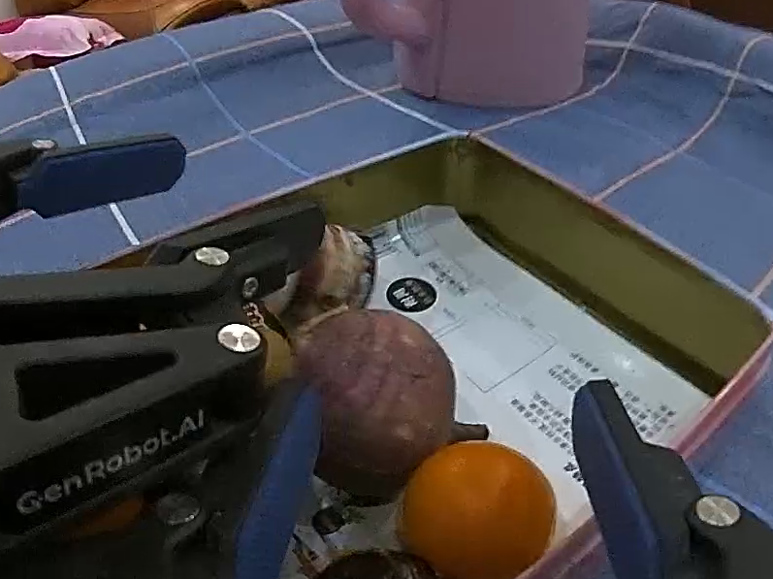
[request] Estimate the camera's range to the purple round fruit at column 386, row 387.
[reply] ~13.7 centimeters
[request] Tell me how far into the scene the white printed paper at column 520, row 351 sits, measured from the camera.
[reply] ~20.6 centimeters
